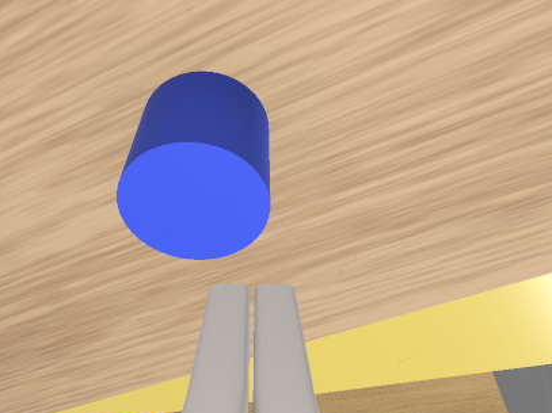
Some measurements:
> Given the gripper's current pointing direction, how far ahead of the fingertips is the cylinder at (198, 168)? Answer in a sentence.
Ignoring sideways offset, the cylinder at (198, 168) is ahead of the fingertips along the gripper's axis by 4.2 cm.
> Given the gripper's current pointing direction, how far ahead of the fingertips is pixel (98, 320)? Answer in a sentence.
Ignoring sideways offset, pixel (98, 320) is ahead of the fingertips along the gripper's axis by 8.6 cm.
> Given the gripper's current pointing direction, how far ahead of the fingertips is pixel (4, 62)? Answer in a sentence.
Ignoring sideways offset, pixel (4, 62) is ahead of the fingertips along the gripper's axis by 8.2 cm.
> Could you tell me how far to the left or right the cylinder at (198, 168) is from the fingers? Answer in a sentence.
To line the gripper up with the cylinder at (198, 168), it needs to move 1.4 cm to the left.
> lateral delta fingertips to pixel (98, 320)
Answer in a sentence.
The lateral move that lines the hand up with pixel (98, 320) is 7.2 cm to the left.
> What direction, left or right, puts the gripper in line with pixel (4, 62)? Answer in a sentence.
Pixel (4, 62) is positioned to the gripper's left.
